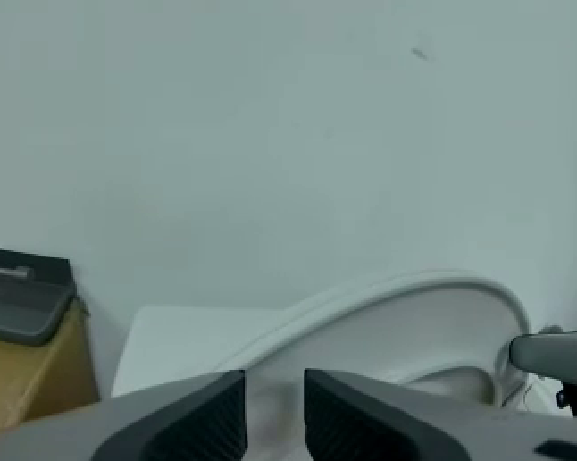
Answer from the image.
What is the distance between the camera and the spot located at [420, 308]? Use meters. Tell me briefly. 0.123 metres.
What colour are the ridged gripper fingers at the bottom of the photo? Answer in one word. Black
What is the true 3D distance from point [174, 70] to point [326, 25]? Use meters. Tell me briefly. Somewhere around 0.181 metres.
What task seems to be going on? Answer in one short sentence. The gripper is facing a smooth, curved white object, but the exact task isn't clear.
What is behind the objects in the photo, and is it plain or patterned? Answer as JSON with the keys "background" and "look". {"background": "wall", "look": "plain"}
